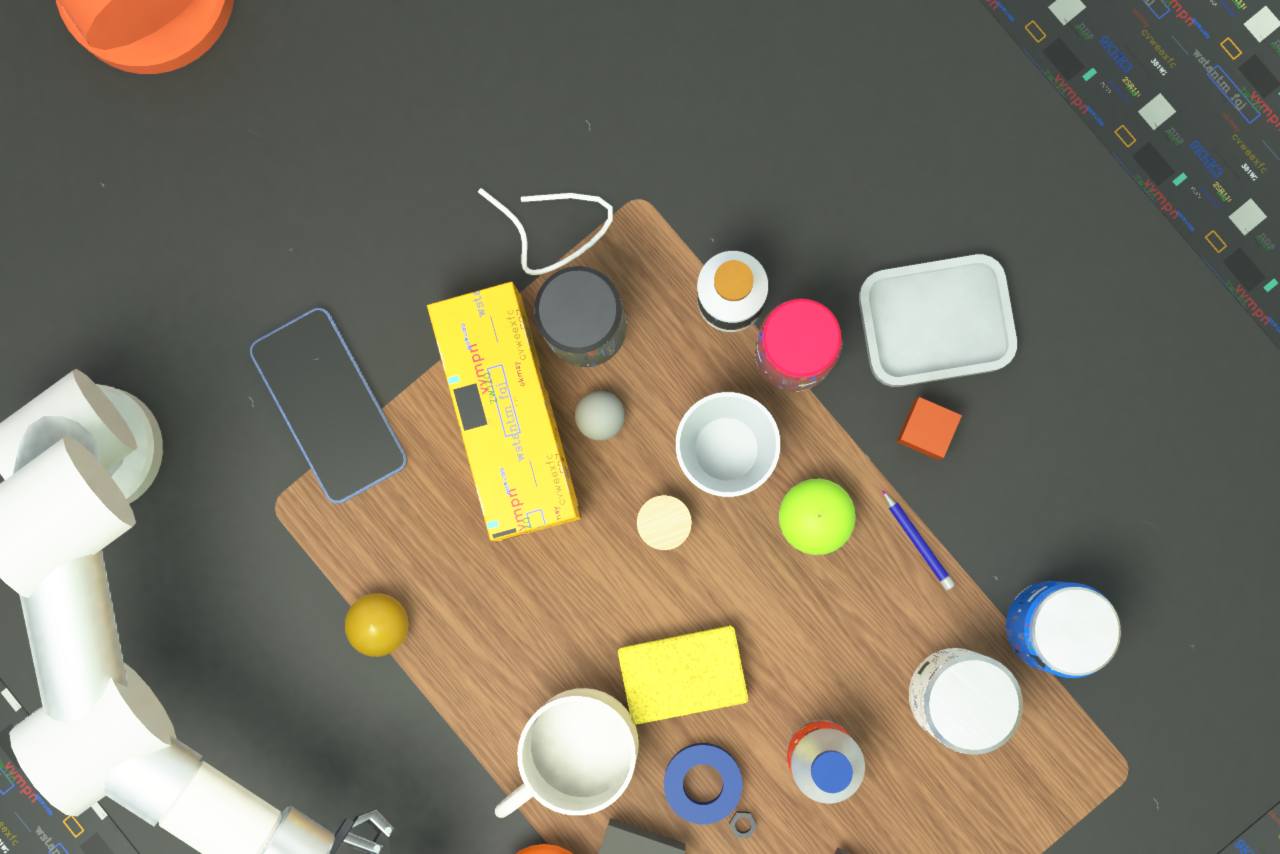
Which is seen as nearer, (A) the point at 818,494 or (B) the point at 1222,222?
(A) the point at 818,494

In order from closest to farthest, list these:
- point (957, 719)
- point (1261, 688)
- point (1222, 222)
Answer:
1. point (957, 719)
2. point (1261, 688)
3. point (1222, 222)

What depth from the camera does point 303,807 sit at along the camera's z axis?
1615 millimetres

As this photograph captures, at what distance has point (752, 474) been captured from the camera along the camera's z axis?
1592mm

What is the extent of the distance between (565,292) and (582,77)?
0.228 meters

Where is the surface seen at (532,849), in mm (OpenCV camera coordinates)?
(-83, 327, 1564)

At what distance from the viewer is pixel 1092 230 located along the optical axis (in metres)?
1.628

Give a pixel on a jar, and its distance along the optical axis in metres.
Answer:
(798, 344), 1.510 metres

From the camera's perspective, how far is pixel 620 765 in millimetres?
1607

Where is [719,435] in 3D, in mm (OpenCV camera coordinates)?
(64, 7, 1621)

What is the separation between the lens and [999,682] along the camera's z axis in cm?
149.8

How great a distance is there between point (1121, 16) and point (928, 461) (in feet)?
2.940

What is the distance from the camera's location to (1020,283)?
1627mm

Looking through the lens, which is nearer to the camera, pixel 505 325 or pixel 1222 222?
pixel 505 325

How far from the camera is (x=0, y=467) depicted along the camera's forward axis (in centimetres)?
149.1

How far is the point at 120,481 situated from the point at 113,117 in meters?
0.302

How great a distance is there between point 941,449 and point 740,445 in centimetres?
16.0

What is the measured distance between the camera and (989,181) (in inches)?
64.27
